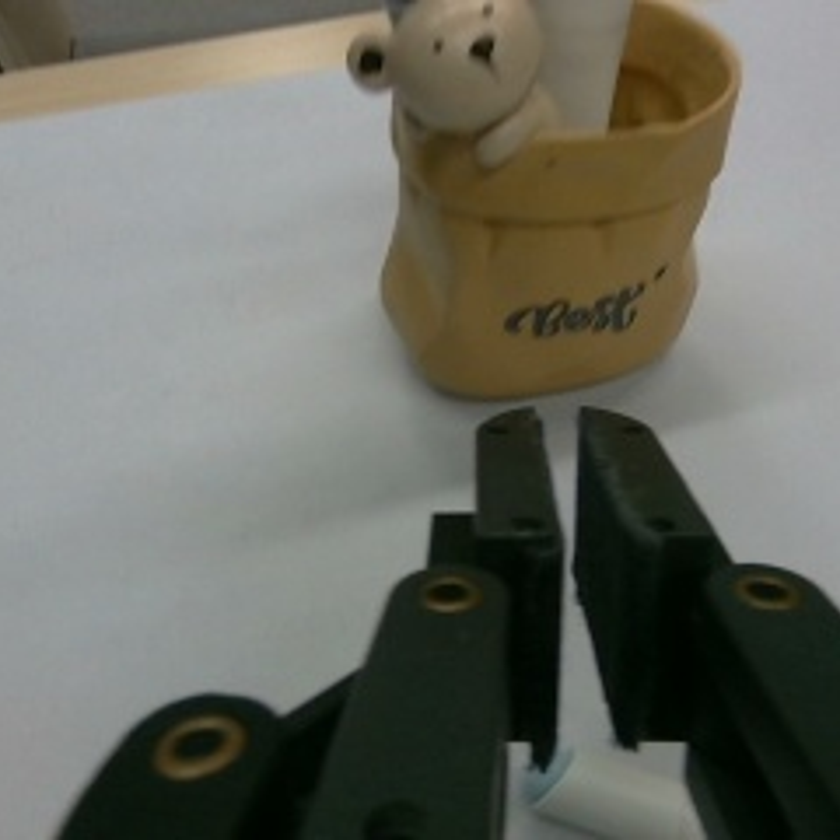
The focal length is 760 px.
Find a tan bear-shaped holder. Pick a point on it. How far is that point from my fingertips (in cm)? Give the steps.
Where the fingertips would meet: at (560, 471), depth ≈ 11.4 cm
Tan bear-shaped holder: at (540, 271), depth ≈ 16.6 cm
Ahead = object depth − fingertip depth = 16.6 − 11.4 = 5.2 cm
Right of the fingertips ≈ 0.0 cm
Down from the fingertips ≈ -4.0 cm
Total distance = √(ahead² + right² + down²) = √(5.2² + 0.0² + (-4.0)²) = 6.6 cm
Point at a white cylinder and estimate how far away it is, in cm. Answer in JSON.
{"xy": [596, 796], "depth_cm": 14.1}
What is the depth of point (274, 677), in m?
0.16
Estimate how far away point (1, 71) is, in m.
1.36
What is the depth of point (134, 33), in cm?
182.0
